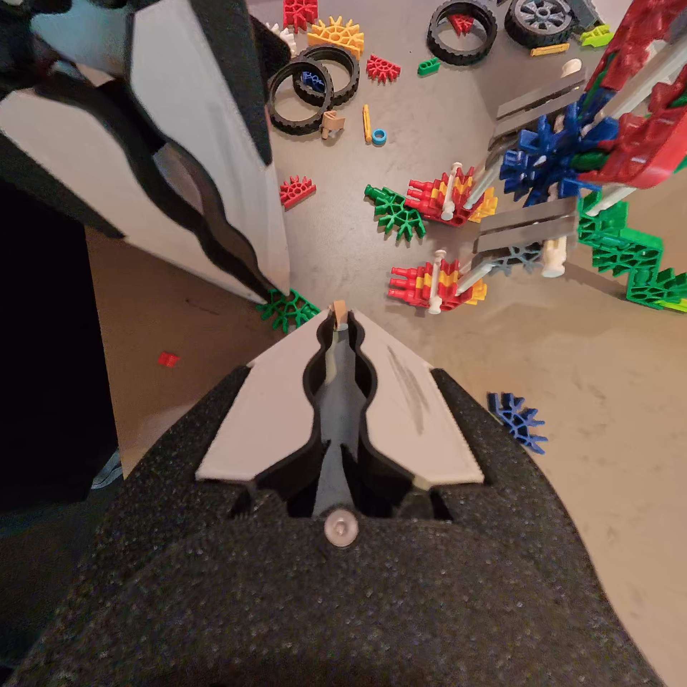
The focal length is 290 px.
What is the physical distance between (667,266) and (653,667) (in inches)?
7.80

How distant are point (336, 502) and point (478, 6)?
0.32m

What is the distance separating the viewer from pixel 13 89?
0.08 meters

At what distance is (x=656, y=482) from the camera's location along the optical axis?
14.3cm

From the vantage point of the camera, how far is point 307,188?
173 mm

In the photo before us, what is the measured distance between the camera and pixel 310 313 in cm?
15.7

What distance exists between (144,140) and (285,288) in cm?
7.7

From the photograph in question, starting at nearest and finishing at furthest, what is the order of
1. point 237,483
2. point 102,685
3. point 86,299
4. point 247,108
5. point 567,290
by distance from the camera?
point 102,685, point 237,483, point 247,108, point 567,290, point 86,299

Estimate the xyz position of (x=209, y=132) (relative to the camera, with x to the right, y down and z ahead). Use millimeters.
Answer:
(-42, -66, 90)

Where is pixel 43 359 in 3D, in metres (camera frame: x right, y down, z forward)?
(-0.171, 0.009, 0.165)

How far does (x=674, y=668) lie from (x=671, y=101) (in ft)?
0.72

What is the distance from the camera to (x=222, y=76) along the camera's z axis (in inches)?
3.19

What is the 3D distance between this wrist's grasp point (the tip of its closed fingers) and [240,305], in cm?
5.9

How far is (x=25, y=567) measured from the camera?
1.780ft

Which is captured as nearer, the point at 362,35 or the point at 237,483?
the point at 237,483

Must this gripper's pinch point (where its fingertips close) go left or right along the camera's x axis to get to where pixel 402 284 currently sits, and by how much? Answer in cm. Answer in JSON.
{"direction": "right", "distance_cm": 3.1}

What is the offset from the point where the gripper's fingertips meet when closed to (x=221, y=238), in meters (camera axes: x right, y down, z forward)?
(-0.071, -0.046, 0.015)

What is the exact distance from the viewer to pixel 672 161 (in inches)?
2.56

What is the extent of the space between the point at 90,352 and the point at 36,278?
0.05 meters

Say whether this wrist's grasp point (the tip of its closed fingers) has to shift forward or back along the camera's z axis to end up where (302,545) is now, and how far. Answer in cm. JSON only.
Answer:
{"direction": "back", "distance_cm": 10.4}

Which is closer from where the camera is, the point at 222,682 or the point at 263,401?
the point at 222,682

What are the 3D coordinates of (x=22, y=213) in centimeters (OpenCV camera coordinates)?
(-18.5, -7.5, 16.6)

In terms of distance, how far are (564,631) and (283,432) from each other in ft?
0.20

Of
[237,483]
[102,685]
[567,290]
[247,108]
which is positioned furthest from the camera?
[567,290]

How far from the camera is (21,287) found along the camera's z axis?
159mm

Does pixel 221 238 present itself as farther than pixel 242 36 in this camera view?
Yes

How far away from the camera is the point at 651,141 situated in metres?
0.07
